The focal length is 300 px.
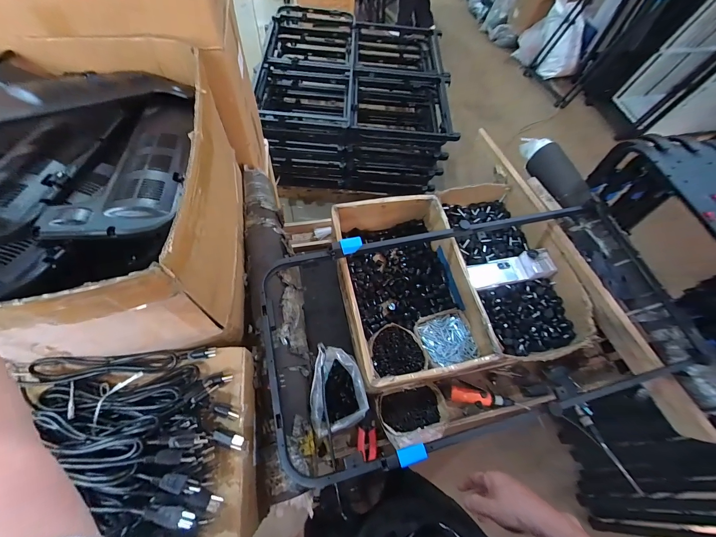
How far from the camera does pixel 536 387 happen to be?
0.91m

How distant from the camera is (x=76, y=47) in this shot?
614 mm

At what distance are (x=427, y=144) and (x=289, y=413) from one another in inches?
60.17

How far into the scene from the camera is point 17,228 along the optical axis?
15.23 inches

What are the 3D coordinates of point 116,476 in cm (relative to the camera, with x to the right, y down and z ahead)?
(-36.4, 31.3, 45.8)

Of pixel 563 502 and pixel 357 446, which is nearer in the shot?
pixel 357 446

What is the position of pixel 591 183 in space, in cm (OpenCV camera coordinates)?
(96.7, -35.1, 126.1)

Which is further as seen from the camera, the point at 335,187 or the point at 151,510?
the point at 335,187

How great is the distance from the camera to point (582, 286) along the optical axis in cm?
90.2

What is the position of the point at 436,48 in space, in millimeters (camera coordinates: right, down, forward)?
(530, -1492, 2070)

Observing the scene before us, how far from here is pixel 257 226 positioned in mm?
849

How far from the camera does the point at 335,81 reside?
1.74m

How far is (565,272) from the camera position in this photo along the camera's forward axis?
37.34 inches

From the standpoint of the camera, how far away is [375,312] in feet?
3.07

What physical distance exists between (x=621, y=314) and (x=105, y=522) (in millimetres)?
1165

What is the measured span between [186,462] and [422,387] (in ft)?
1.93

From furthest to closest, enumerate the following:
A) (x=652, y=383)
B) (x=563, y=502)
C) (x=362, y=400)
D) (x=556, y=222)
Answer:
(x=563, y=502) > (x=556, y=222) > (x=652, y=383) > (x=362, y=400)

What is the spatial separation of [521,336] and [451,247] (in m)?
0.35

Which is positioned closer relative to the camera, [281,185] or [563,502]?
[563,502]

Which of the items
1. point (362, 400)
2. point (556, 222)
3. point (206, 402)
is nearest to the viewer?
point (206, 402)

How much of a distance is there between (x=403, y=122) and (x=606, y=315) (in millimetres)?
1871

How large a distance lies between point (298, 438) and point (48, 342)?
1.520 feet

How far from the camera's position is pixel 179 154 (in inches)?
20.61
